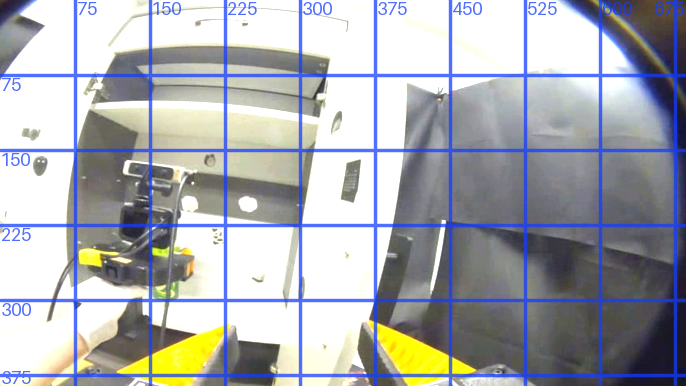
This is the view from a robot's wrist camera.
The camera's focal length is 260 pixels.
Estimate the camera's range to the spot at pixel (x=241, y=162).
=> Somewhere near 64.3 cm.
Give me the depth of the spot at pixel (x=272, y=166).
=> It's roughly 66.6 cm from the lens.
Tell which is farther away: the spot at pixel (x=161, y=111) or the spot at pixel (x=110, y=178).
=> The spot at pixel (x=110, y=178), it's more distant.
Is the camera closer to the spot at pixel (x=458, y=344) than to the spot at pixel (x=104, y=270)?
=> no
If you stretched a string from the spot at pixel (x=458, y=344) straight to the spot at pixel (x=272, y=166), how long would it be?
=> My estimate is 98.4 cm.
